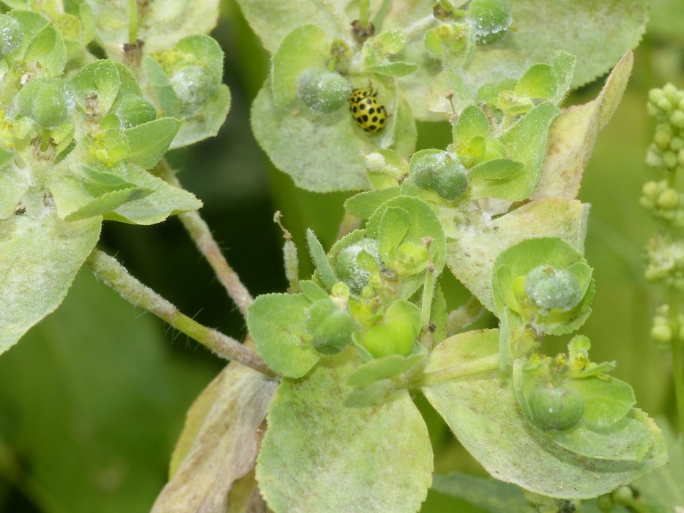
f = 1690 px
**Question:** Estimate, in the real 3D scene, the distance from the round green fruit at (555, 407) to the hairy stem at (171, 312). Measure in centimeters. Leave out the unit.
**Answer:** 2.9

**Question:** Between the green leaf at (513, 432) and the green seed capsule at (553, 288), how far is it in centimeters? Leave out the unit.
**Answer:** 1.1

